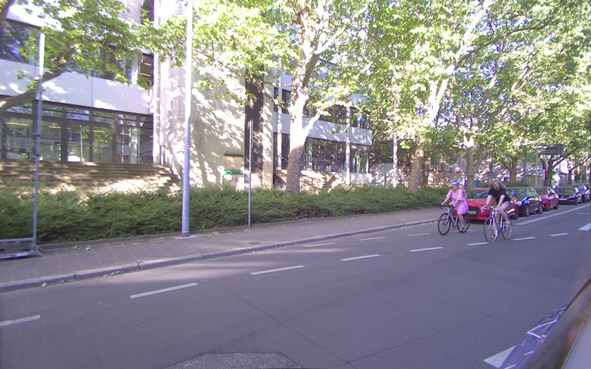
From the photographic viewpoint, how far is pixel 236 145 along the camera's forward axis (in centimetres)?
1815

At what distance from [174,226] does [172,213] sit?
494 millimetres

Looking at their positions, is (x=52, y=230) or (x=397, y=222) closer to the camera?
(x=52, y=230)

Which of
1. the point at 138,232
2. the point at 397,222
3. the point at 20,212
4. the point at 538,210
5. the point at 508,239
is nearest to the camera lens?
the point at 20,212

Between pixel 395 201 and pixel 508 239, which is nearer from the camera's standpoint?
pixel 508 239

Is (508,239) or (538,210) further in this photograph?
(538,210)

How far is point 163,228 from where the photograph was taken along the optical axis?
7.99 metres

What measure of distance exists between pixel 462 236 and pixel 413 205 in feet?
23.4

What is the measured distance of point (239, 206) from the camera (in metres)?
9.63

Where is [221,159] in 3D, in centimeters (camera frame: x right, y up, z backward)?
(-405, 120, -1757)

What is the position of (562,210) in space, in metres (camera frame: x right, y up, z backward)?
(15.63, -1.65, -17.63)

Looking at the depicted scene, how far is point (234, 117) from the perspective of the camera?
18104mm

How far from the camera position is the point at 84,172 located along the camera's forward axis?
13.2m

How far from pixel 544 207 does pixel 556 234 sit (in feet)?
32.3

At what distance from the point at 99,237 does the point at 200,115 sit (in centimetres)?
1080

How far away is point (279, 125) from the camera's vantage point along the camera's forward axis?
21.5m

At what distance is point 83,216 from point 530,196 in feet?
62.0

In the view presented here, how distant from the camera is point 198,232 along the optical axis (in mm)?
8396

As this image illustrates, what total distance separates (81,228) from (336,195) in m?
9.31

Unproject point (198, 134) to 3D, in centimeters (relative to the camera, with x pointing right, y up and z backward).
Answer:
(-511, 246, -1668)

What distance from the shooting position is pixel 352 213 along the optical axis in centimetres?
1271

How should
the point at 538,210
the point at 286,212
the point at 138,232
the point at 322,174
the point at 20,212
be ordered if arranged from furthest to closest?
the point at 322,174
the point at 538,210
the point at 286,212
the point at 138,232
the point at 20,212

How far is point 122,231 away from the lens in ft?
24.1
